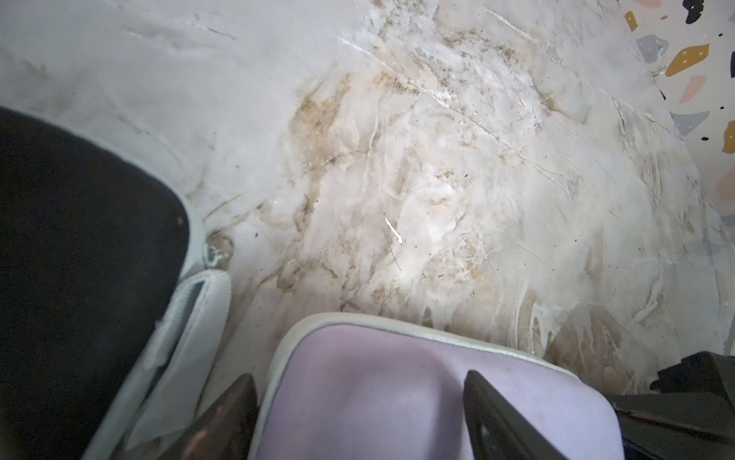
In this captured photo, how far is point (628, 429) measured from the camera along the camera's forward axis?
14.3 centimetres

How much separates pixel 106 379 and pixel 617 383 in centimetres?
32.5

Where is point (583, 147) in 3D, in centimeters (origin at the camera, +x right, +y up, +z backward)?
(22.3, 8.7, -25.9)

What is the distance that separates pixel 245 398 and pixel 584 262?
10.77 inches

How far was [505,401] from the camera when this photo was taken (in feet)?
0.25

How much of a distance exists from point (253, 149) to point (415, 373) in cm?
11.8

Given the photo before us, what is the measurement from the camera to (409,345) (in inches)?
3.89

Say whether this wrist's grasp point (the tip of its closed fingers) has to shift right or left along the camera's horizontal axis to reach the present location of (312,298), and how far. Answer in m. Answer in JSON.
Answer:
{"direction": "left", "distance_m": 0.025}

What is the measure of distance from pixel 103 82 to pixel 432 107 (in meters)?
0.17

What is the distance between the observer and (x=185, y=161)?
0.11 meters

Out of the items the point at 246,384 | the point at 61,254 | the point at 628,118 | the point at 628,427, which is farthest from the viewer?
the point at 628,118

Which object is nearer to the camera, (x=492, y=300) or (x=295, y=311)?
(x=295, y=311)

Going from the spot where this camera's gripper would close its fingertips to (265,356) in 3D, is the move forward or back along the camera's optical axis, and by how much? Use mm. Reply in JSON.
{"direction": "forward", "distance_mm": 18}

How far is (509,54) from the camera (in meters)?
0.23

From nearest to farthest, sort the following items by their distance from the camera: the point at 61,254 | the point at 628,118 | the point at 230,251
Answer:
the point at 61,254, the point at 230,251, the point at 628,118

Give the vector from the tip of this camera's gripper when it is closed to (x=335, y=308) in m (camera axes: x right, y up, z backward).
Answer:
(-0.014, 0.018, -0.035)

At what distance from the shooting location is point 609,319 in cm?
22.5

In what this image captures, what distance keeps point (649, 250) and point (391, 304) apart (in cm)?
32.3

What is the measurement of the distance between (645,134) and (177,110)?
1.621ft

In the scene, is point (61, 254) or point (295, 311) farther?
point (295, 311)

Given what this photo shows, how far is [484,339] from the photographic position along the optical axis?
0.17 meters

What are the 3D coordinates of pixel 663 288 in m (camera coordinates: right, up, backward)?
(0.324, -0.049, -0.276)

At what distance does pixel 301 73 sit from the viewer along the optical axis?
0.475ft

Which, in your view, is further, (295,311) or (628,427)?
(628,427)

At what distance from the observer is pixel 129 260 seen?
68 mm

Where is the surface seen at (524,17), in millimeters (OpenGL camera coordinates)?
(160, 206, -255)

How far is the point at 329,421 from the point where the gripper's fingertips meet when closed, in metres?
0.02
